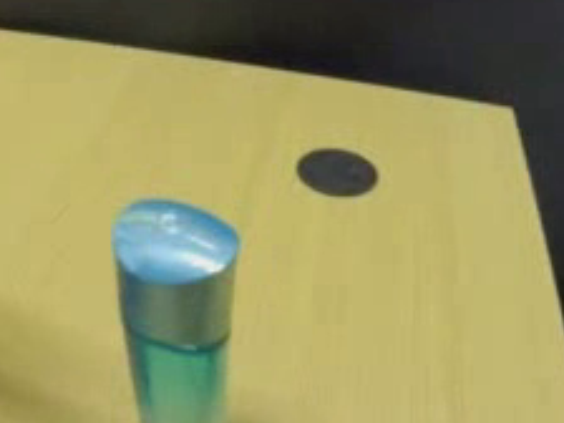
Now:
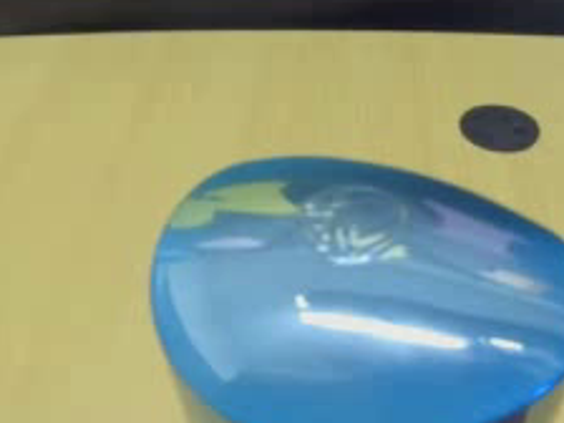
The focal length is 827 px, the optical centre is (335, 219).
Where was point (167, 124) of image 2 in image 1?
[27, 123]
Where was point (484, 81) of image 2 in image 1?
[341, 127]
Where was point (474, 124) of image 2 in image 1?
[312, 165]
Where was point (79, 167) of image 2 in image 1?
out of view
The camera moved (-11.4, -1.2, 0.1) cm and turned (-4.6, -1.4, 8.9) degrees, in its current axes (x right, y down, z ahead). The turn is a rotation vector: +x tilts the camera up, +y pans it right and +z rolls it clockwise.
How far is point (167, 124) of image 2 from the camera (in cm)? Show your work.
In image 1: (27, 123)
Lens distortion: too large to triangulate
Depth ≈ 56.8 cm
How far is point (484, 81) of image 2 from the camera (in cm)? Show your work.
In image 1: (341, 127)
Lens distortion: too large to triangulate
Depth ≈ 61.9 cm
